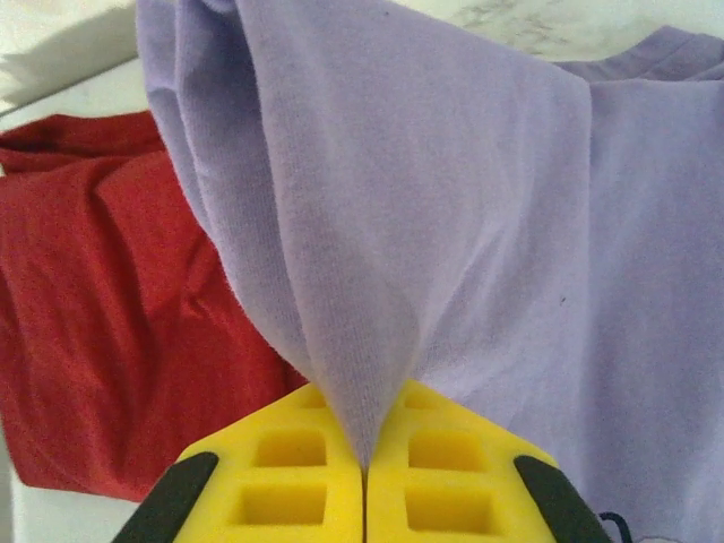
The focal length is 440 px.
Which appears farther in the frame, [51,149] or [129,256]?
[51,149]

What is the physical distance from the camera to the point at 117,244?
247mm

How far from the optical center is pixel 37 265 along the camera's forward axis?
0.259 metres

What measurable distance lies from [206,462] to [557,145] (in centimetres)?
14.6

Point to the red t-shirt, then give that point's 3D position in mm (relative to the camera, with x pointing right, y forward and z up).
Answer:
[102, 307], at (-145, 247, -21)

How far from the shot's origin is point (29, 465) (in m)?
0.286

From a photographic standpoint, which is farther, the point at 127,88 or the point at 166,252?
the point at 127,88

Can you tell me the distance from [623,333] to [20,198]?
1.086 ft

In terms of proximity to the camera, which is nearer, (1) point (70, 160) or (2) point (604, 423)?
(2) point (604, 423)

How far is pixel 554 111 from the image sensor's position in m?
0.153

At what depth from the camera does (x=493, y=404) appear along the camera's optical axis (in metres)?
0.150

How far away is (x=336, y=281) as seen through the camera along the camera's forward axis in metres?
0.063

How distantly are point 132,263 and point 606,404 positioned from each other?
0.241m

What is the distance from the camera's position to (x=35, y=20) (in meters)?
0.278

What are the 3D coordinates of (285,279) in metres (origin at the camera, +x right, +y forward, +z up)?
(-0.012, 0.070, -0.002)

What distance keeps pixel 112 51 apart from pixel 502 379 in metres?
0.338

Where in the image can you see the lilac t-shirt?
[451,226]

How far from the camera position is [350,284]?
6.4 cm

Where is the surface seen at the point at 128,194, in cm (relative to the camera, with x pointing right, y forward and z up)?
(-12.7, 24.0, 4.1)
